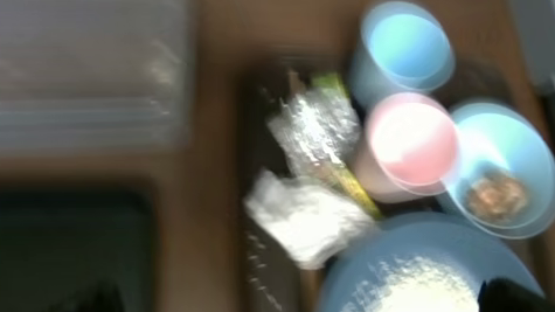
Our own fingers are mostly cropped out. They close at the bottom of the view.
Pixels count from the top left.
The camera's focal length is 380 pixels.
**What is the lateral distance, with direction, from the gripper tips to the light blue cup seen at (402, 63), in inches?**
Right 3.8 inches.

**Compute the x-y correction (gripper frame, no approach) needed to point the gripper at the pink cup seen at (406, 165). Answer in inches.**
Right 3.1 inches, down 2.3 inches.

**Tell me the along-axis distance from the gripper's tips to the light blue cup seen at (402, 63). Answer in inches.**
11.8 inches.

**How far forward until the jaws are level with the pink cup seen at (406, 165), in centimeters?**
19.5 centimeters.

